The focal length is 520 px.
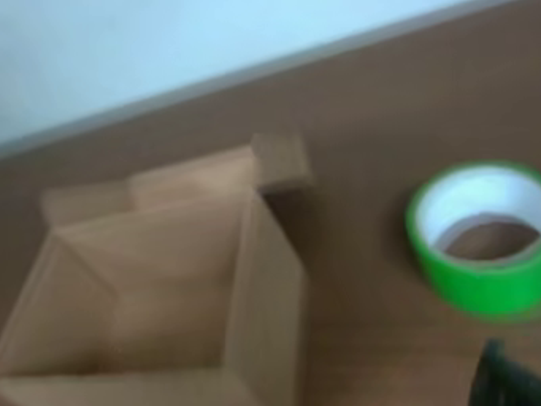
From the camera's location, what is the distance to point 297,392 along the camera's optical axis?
1.176ft

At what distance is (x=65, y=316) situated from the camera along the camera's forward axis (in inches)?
16.50

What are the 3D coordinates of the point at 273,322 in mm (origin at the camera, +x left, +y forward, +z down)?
(-1, 350, 80)

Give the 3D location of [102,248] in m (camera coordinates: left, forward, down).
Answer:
(0.145, 0.431, 0.039)

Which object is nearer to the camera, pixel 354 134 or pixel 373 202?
pixel 373 202

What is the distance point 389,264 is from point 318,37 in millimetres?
349

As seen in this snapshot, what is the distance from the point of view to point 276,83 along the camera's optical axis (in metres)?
0.609

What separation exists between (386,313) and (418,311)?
0.070 ft

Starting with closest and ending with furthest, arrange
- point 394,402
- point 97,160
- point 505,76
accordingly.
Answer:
point 394,402 → point 505,76 → point 97,160

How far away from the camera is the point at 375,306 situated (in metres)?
0.378

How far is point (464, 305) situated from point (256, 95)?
0.352 metres

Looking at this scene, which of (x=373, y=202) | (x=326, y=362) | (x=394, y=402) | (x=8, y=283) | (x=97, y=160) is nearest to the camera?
(x=394, y=402)

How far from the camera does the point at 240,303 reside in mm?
310

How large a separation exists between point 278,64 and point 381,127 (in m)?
0.198

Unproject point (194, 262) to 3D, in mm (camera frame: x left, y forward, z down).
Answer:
(66, 437, 51)

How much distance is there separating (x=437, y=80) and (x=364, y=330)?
0.267 m

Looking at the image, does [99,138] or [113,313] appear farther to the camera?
[99,138]

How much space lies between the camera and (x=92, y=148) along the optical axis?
67.8 centimetres

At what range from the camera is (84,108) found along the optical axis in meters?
0.767

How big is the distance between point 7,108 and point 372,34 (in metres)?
0.569

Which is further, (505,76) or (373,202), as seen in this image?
(505,76)

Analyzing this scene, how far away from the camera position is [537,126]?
42.8cm

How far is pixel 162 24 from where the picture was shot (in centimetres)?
64.0
